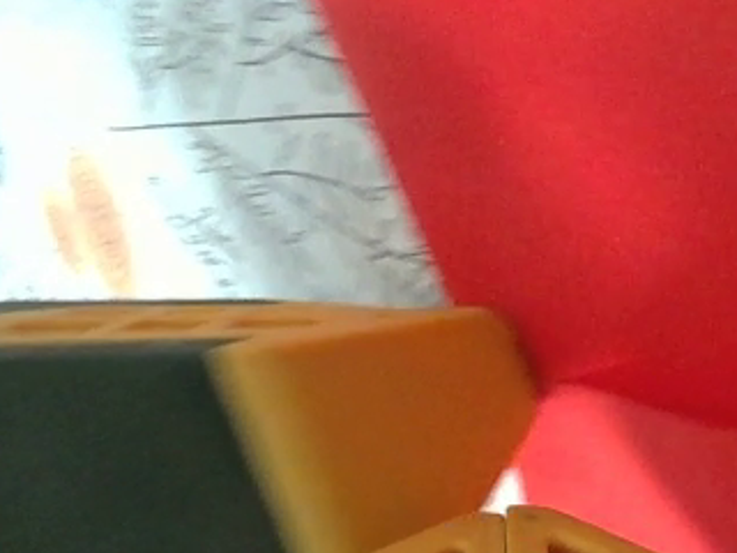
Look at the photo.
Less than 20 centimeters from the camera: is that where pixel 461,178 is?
yes
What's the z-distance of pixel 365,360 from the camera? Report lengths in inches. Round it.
~4 inches
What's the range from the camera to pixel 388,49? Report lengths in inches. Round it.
~4 inches
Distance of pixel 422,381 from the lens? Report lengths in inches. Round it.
~4 inches
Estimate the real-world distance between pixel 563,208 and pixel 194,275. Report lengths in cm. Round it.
~12 centimeters
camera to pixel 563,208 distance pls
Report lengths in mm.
~97 millimeters
